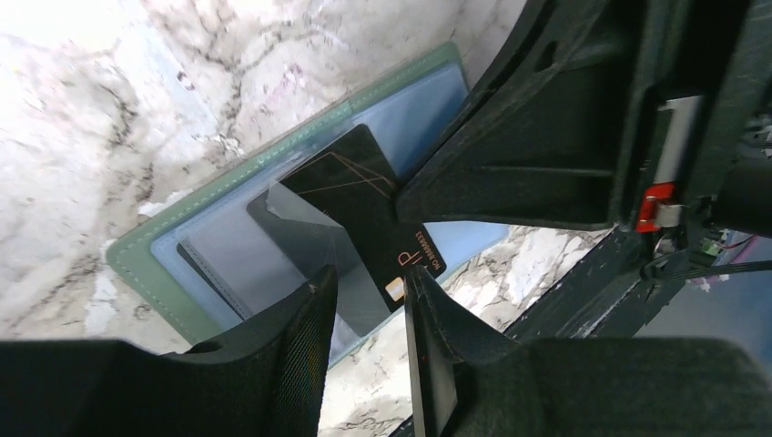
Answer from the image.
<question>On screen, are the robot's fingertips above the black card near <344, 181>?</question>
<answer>nope</answer>
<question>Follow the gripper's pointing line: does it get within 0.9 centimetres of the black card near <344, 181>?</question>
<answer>nope</answer>
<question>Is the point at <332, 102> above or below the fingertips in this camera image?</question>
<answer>above</answer>
